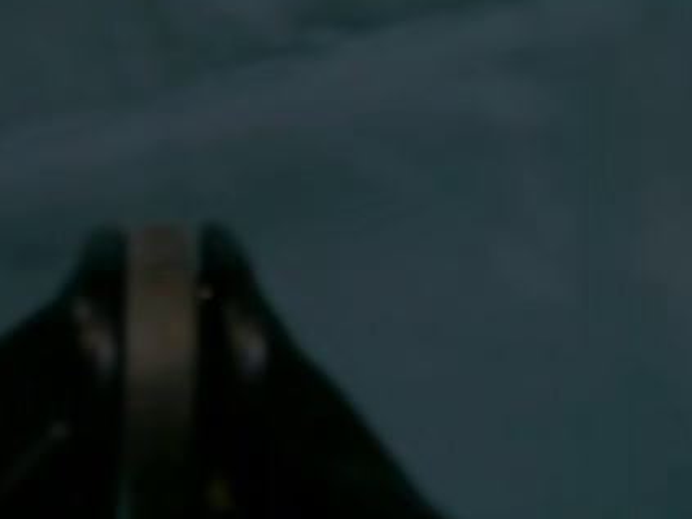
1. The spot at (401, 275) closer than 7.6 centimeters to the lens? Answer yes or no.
no
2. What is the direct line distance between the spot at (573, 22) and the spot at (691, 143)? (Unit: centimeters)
3.0
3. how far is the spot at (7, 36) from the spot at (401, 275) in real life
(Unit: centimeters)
10.8
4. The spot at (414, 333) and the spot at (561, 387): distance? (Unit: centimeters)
2.9
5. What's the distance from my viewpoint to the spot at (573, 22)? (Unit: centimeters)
18.0
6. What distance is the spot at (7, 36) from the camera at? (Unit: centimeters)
20.5
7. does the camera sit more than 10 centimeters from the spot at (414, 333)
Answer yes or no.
yes
